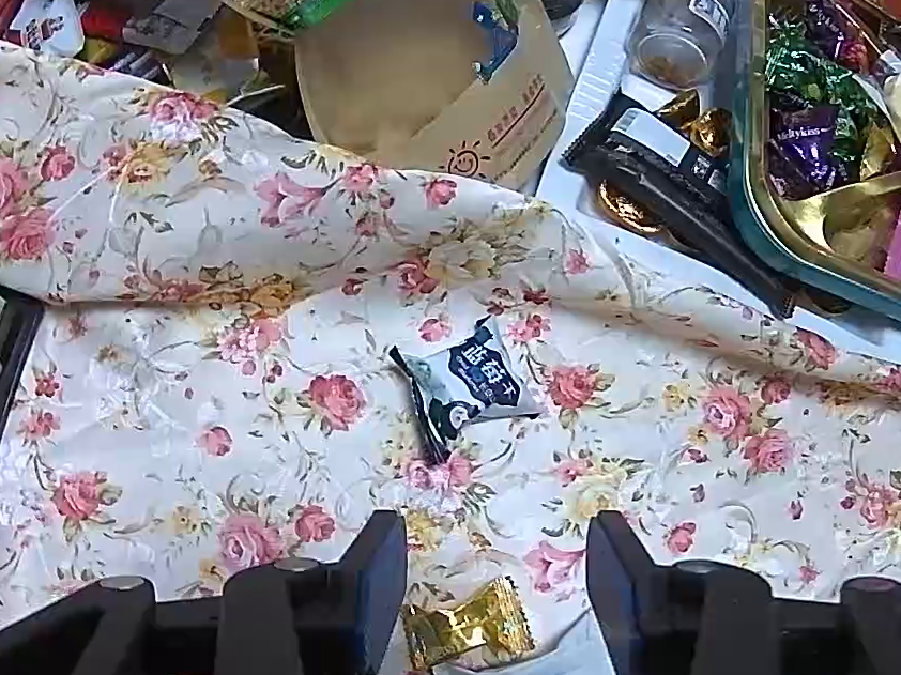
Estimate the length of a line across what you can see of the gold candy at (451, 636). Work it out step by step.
True size: about 5.3 cm
Opposite edges: (408, 650), (524, 613)
Size in the image = sqrt((524 - 408)^2 + (650 - 613)^2) = 122 px
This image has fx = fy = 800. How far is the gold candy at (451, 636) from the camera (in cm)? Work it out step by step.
Depth = focal length * true size / size in the image = 800 * 5.3 / 122 = 34.8 cm
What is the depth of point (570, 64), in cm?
43.5
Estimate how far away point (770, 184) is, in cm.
36.0
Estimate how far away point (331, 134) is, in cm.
31.4
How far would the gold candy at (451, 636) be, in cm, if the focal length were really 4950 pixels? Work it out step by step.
Depth = focal length * true size / size in the image = 4950 * 5.3 / 122 = 215.0 cm
